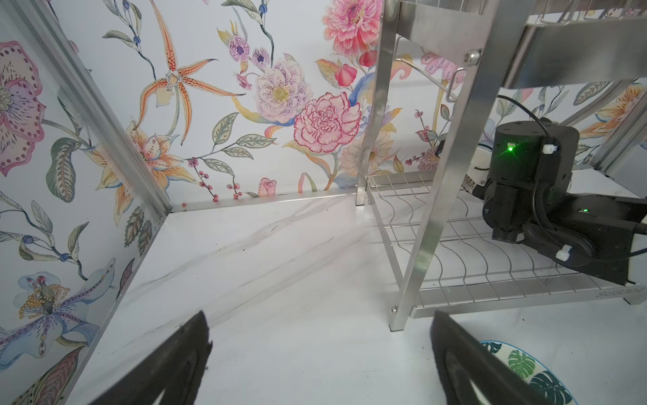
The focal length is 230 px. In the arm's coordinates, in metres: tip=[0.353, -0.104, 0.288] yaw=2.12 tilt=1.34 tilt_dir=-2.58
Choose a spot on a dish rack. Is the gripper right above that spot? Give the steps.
Dish rack: at (529, 49)
Going straight down, the gripper lands: below the picture
Error right in the picture ~ 0.120 m
Error up in the picture ~ 0.105 m
Picture right, in the arm's axes = (cos(yaw), sin(yaw)) = (cos(2.12), sin(2.12)) = (-0.522, 0.853)
Picture up, in the arm's axes = (-sin(yaw), cos(yaw)) = (-0.853, -0.522)
Move = error right * picture right + error up * picture up = 0.120 * (-0.522, 0.853) + 0.105 * (-0.853, -0.522) = (-0.152, 0.048) m
Target = tip + move = (0.353, -0.104) + (-0.152, 0.048) = (0.201, -0.056) m
Distance to move = sqrt((-0.152)**2 + 0.048**2) = 0.159 m
Lined up (within 0.02 m)? 0.159 >= 0.02, so no
